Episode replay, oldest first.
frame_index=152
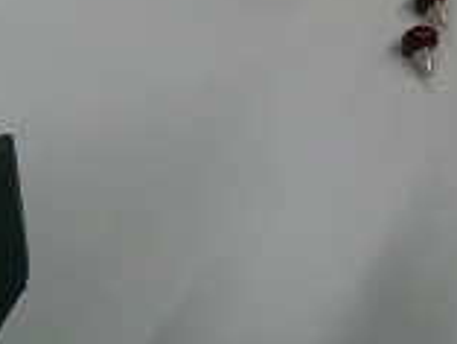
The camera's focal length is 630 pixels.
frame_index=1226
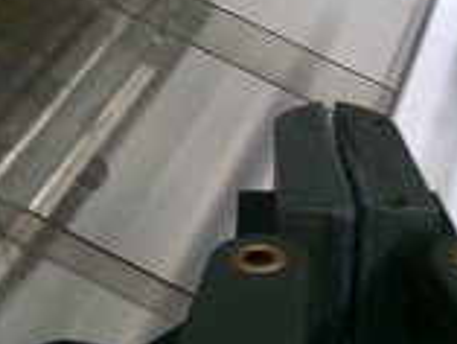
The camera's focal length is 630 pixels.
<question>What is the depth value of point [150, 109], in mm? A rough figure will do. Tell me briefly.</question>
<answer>Looks like 249 mm.</answer>
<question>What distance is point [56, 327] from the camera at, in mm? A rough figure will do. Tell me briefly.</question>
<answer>202 mm from the camera.</answer>
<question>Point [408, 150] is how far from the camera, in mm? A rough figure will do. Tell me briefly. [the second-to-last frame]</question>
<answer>Approximately 172 mm.</answer>
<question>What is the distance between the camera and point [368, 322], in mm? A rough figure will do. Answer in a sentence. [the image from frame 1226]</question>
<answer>It's roughly 84 mm from the lens.</answer>
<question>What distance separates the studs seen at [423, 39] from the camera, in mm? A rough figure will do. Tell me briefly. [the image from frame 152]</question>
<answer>Depth: 185 mm.</answer>
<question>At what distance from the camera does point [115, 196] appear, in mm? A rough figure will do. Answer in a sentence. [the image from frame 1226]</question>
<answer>I'd estimate 228 mm.</answer>
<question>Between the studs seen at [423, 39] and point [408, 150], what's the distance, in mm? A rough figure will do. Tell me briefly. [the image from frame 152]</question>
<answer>Somewhere around 37 mm.</answer>
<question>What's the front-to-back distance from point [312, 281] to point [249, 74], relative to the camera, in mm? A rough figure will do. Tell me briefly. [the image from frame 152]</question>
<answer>33 mm behind.</answer>
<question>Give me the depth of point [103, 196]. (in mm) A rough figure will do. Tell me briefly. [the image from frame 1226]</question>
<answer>227 mm.</answer>
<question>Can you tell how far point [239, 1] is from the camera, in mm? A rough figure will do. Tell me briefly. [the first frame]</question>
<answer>About 198 mm.</answer>
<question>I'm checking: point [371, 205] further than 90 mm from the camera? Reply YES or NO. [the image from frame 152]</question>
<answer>YES</answer>
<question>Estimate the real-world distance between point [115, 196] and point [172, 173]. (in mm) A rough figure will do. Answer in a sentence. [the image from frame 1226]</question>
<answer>My estimate is 22 mm.</answer>
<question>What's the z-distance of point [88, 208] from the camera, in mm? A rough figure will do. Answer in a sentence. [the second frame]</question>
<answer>That's 224 mm.</answer>
